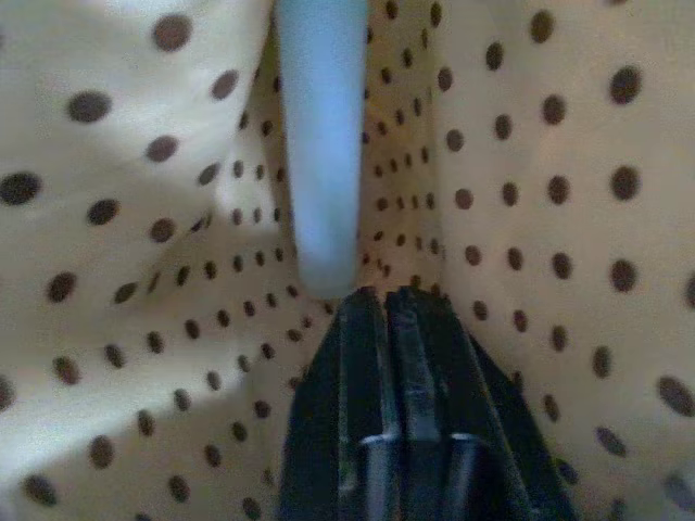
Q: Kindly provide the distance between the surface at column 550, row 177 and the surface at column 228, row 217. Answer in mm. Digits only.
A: 75
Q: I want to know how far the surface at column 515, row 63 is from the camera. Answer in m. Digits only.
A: 0.068
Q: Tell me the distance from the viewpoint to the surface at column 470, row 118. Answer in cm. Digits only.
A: 7.9
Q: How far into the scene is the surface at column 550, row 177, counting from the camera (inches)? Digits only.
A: 2.7
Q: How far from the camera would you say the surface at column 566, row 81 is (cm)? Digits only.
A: 6.3
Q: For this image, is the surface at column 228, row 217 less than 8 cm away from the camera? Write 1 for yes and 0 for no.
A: 0
